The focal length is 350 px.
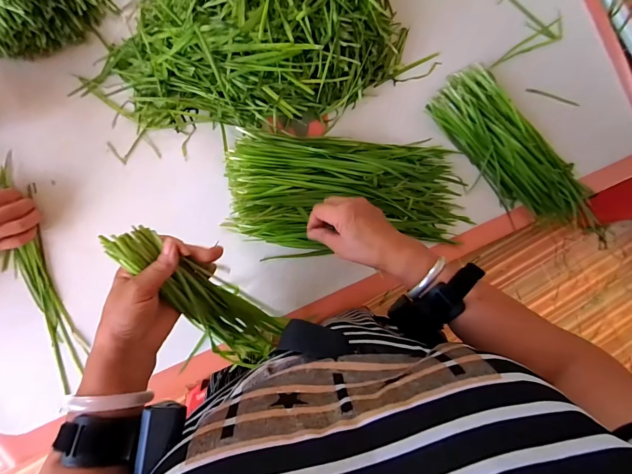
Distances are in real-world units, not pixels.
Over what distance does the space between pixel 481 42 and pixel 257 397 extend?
0.676m

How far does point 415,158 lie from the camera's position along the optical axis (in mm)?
545

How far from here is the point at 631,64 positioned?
0.661 meters

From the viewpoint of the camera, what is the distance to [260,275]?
529 millimetres

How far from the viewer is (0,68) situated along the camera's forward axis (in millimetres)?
509

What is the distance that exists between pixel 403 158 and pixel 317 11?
23.9 centimetres

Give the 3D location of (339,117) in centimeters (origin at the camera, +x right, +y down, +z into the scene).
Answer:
(3.7, -19.1, 55.9)

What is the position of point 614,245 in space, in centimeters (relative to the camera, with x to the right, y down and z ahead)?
(123.3, 3.7, 144.6)

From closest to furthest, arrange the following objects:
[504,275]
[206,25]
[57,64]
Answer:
[206,25], [57,64], [504,275]

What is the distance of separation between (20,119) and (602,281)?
1.895 metres

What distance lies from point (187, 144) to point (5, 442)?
46.8 centimetres

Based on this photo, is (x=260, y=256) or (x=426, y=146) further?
(x=426, y=146)

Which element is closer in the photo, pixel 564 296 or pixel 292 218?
pixel 292 218

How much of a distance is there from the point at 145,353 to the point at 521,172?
1.973ft

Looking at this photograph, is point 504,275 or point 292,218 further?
point 504,275

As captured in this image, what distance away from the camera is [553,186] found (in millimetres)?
602

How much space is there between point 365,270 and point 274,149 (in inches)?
8.68

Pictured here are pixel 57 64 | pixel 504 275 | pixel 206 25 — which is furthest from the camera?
pixel 504 275

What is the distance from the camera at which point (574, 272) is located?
143.2 cm

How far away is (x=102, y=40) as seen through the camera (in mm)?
525

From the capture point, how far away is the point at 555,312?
1.380m

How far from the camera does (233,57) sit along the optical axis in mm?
474

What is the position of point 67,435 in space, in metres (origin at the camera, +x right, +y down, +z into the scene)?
(-0.206, 0.164, 0.289)
